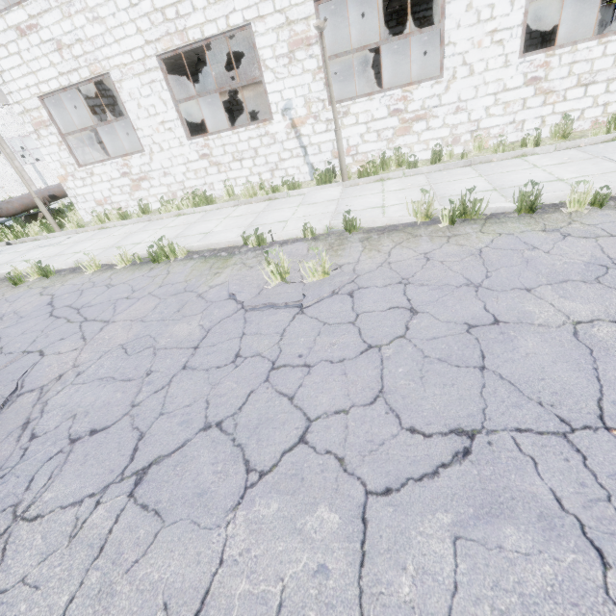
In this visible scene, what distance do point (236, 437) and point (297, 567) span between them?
0.99 meters

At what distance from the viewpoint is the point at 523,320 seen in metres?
2.80

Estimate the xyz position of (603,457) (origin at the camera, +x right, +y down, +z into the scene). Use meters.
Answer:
(1.70, 0.86, 1.78)

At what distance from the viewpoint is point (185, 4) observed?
303 inches

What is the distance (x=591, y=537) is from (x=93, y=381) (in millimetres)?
4227

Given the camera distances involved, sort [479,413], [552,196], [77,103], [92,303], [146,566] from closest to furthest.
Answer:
[146,566], [479,413], [552,196], [92,303], [77,103]

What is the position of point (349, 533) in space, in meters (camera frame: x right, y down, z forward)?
(0.24, 1.27, 1.74)

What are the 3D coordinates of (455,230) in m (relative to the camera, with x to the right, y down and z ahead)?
(2.20, -1.15, 4.59)

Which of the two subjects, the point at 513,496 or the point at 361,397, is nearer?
the point at 513,496

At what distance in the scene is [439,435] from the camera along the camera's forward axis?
2088 mm

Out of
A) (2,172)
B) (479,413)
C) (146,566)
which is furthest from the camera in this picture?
(2,172)

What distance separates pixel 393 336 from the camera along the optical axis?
2.99 meters

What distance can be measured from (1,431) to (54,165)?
1171 centimetres

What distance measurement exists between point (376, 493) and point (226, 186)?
9.96 metres

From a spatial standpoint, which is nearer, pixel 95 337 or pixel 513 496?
pixel 513 496

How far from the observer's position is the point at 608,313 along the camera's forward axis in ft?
8.71

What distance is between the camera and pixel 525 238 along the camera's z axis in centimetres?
398

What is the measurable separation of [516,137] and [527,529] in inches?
376

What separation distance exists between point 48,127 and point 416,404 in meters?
14.0

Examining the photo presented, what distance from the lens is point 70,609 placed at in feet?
5.64

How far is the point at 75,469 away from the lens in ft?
8.18

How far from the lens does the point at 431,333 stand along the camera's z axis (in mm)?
2910
